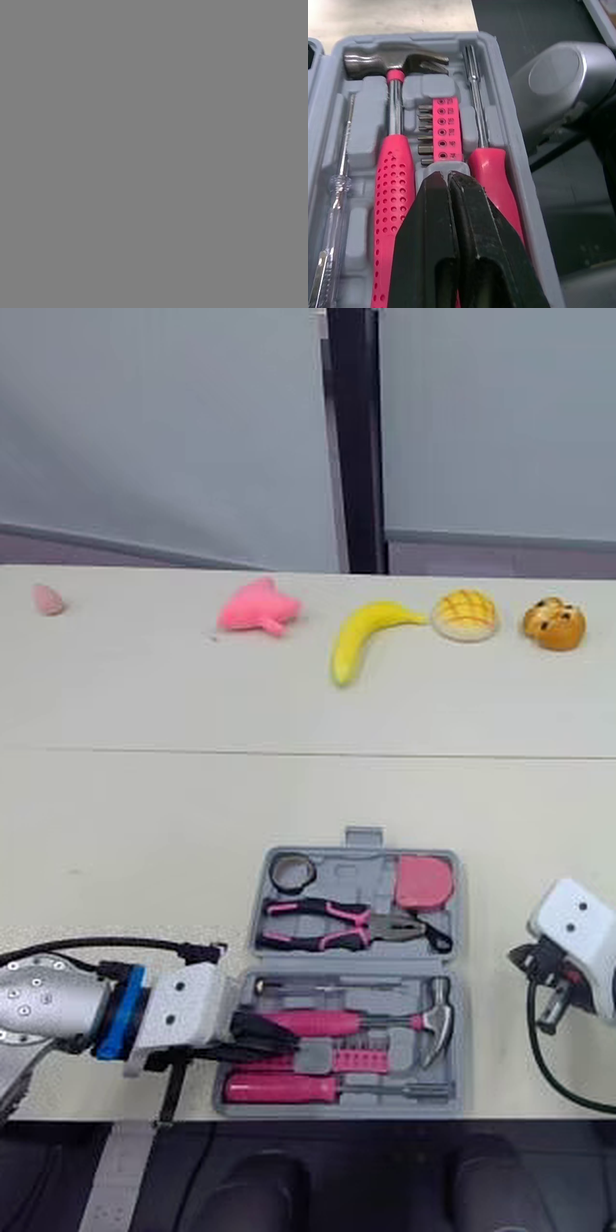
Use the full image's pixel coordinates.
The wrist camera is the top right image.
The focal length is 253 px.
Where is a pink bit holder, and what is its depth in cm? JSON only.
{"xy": [439, 129], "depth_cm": 15.1}
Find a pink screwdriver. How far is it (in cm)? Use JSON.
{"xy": [494, 187], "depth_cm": 12.9}
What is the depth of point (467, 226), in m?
0.063
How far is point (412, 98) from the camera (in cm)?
16.3
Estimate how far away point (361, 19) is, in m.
0.235
